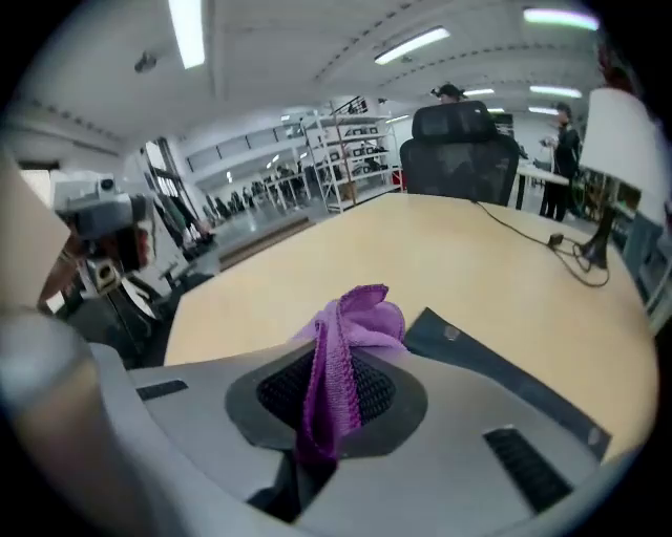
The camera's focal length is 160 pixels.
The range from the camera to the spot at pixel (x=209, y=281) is 44.2 cm.
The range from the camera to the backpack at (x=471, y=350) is 12.7 cm.
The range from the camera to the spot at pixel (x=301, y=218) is 290.3 cm.
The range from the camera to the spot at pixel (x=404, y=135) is 294.2 cm.
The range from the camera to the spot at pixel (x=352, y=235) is 45.1 cm.
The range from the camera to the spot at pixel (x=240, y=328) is 25.0 cm.
